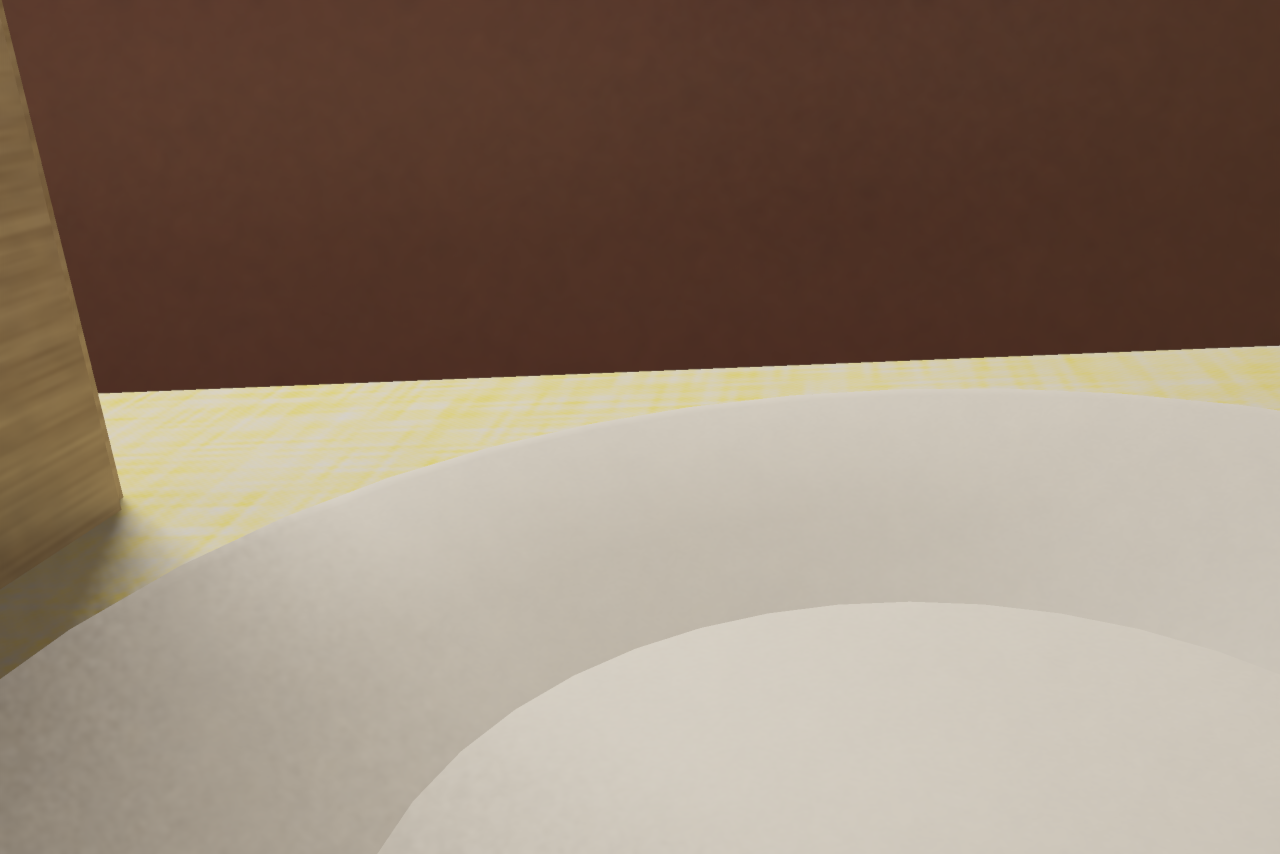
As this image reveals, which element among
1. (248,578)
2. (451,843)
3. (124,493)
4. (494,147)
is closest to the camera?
(451,843)

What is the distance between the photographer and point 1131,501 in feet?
0.482

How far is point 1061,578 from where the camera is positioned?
0.141 m

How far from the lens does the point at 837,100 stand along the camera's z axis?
0.419m

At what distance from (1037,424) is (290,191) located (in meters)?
0.366

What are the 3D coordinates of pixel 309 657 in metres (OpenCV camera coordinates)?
(-0.035, 0.025, 0.127)

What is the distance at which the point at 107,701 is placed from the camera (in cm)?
11.4

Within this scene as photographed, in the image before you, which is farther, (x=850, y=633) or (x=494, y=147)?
(x=494, y=147)

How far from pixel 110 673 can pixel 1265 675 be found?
0.383 ft

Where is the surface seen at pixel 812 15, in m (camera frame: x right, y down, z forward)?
(0.060, -0.142, 0.411)

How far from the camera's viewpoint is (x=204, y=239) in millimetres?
473

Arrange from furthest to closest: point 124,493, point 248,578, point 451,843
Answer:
1. point 124,493
2. point 248,578
3. point 451,843

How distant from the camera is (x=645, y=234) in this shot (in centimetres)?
44.6

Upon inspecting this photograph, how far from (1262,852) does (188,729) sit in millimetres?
96

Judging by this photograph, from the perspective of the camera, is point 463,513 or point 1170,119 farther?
point 1170,119

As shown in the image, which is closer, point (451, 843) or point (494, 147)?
point (451, 843)

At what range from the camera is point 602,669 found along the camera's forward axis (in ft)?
0.443

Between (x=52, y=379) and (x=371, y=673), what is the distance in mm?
104

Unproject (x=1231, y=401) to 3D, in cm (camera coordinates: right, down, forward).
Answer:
(10.8, -0.5, 21.7)

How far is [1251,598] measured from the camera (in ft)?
0.429

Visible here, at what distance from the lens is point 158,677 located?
11.9 centimetres

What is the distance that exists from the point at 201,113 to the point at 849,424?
14.56 inches

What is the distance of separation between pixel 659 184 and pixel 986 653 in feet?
1.082
